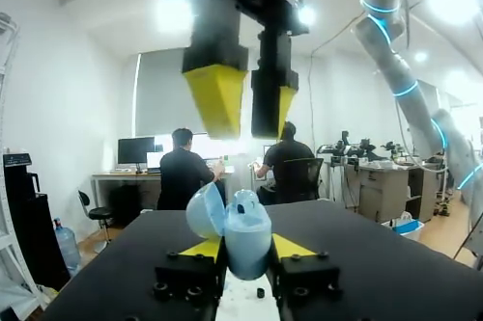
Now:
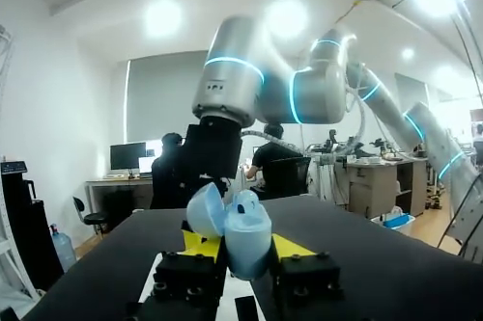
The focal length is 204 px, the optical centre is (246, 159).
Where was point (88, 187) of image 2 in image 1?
[94, 181]
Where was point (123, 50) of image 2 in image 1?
[133, 43]
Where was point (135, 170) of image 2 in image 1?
[143, 165]
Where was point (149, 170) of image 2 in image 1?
[157, 165]
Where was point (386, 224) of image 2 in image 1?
[396, 229]
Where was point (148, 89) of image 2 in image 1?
[158, 83]
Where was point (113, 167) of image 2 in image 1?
[120, 161]
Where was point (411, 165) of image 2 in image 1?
[421, 170]
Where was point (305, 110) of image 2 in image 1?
moved
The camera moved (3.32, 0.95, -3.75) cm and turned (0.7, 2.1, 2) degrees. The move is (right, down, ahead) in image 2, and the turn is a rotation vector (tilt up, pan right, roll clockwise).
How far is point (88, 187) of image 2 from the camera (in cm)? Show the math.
In image 1: (94, 181)
Lens distortion: too large to triangulate
Depth by eye ≈ 190.4 cm
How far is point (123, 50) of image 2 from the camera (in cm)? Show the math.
In image 1: (133, 43)
Lens distortion: too large to triangulate
Depth by eye ≈ 211.8 cm
